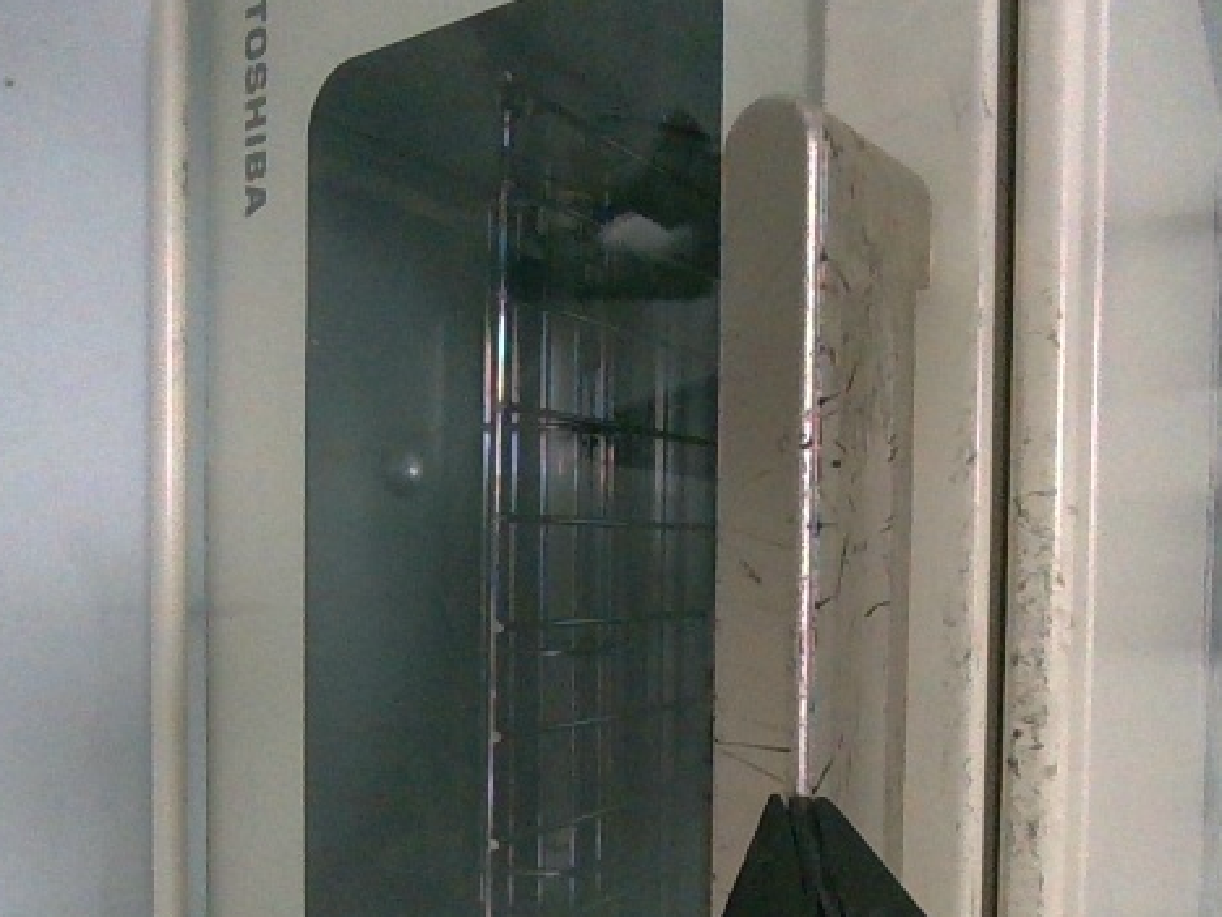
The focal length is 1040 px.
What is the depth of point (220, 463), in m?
0.211
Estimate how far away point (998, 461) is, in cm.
11.2
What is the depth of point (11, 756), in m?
0.216
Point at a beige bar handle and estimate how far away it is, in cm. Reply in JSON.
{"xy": [842, 419], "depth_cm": 9.9}
